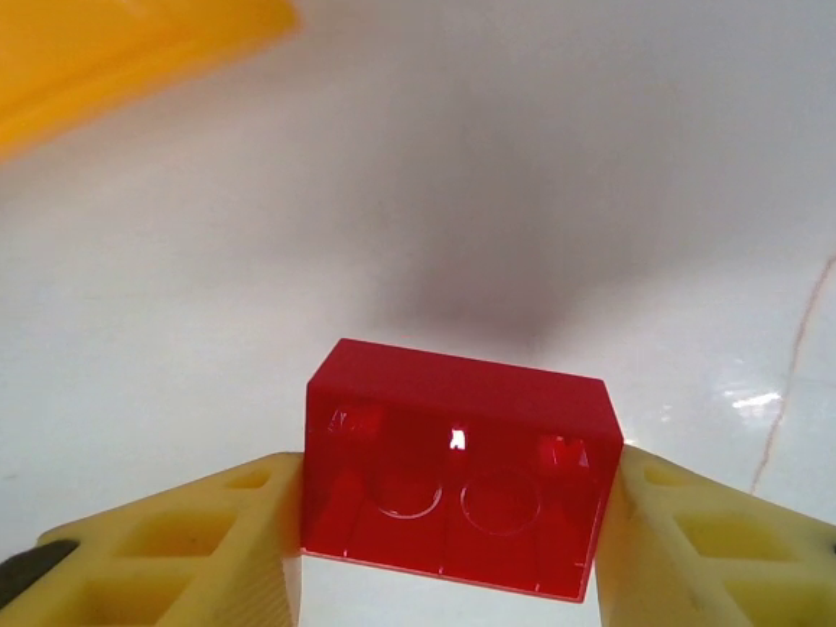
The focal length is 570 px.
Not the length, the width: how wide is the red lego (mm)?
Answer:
46 mm.
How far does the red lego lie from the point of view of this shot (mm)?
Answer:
86 mm.
